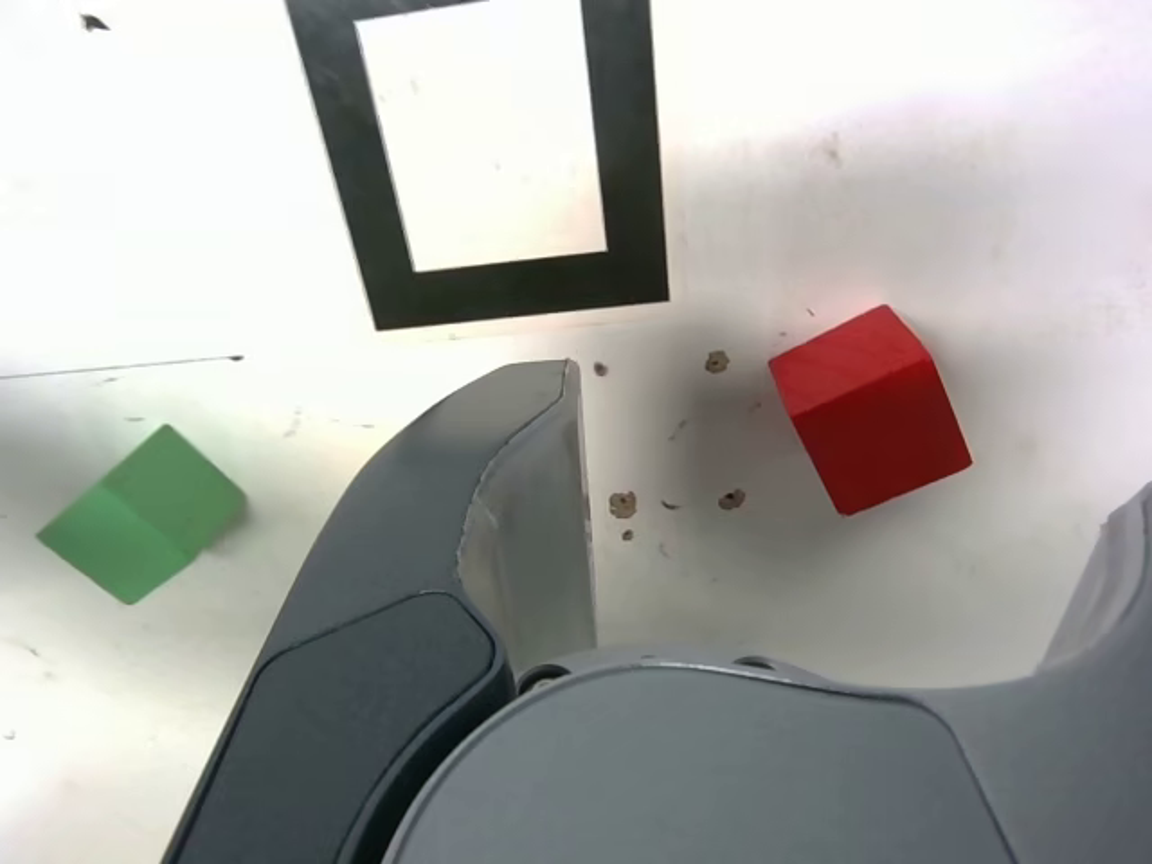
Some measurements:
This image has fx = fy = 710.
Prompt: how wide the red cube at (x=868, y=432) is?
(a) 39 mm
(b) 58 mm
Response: a

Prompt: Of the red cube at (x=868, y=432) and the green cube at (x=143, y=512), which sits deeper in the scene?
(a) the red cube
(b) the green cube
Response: b

